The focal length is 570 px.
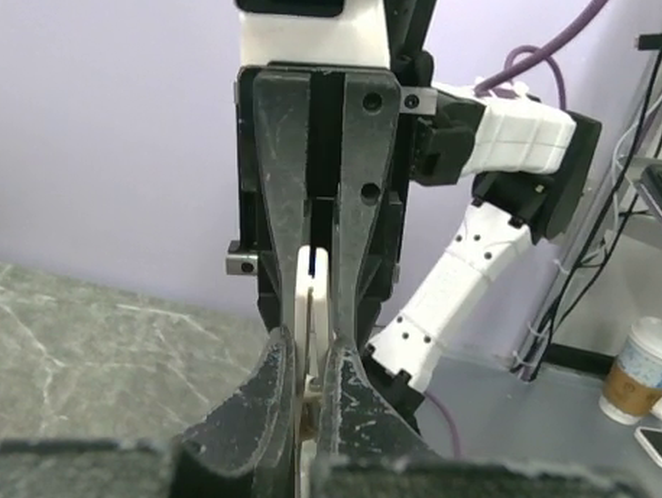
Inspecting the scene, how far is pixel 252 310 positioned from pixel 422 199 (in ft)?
1.029

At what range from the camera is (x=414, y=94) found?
0.759 feet

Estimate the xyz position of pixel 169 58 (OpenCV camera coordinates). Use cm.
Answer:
(-20.3, -23.9, 73.0)

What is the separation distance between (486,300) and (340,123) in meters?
0.685

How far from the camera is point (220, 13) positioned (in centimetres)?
70.3

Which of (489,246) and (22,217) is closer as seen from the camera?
(489,246)

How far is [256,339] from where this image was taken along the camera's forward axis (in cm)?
80.0

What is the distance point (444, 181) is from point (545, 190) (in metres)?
0.221

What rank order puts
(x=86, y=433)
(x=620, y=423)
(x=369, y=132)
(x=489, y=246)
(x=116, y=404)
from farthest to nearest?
(x=620, y=423) > (x=116, y=404) > (x=86, y=433) > (x=489, y=246) > (x=369, y=132)

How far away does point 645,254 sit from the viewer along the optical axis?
2.805 ft

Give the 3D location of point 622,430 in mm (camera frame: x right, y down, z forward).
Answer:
(418, 260, 785)

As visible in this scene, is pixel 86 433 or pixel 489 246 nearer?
pixel 489 246

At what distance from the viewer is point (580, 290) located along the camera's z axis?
31.03 inches

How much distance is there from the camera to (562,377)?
0.875 meters

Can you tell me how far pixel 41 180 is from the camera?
81.4 cm

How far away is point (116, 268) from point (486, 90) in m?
0.634

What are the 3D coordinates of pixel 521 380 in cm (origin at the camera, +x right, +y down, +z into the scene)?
(29.0, 19.9, 84.5)

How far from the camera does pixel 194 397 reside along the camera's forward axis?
675 mm

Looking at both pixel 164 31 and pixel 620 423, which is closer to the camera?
pixel 164 31

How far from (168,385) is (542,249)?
0.540 metres

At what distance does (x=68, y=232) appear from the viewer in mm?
848

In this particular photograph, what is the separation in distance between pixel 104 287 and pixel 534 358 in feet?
2.129

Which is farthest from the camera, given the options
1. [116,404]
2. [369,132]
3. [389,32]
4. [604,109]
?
[604,109]
